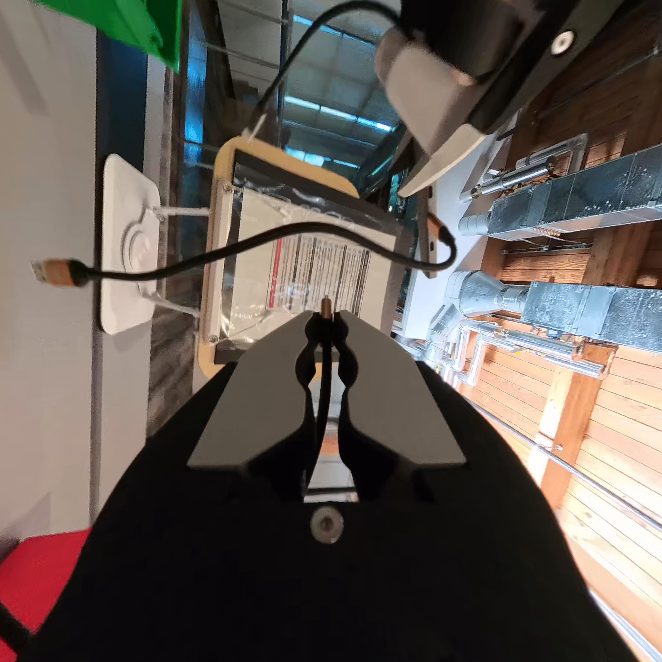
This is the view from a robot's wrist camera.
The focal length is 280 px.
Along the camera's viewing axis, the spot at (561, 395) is two thousand one hundred fourteen millimetres out.
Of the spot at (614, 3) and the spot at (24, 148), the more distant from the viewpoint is the spot at (24, 148).
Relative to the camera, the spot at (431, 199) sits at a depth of one hundred ninety-six millimetres.
